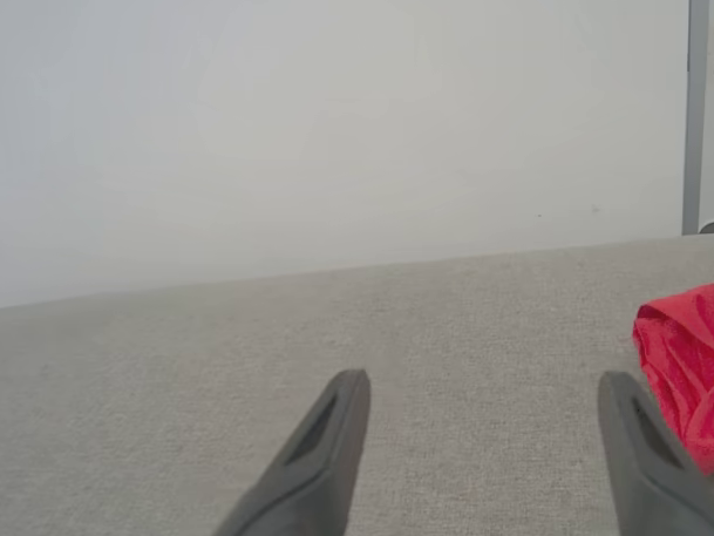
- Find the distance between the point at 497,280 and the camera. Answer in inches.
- 18 inches
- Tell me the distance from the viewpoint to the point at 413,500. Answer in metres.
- 0.26 metres
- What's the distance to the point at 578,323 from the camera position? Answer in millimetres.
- 360 millimetres
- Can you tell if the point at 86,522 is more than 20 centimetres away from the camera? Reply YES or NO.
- YES
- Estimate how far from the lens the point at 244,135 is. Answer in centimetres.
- 73 centimetres
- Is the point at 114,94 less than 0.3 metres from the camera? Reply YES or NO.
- NO
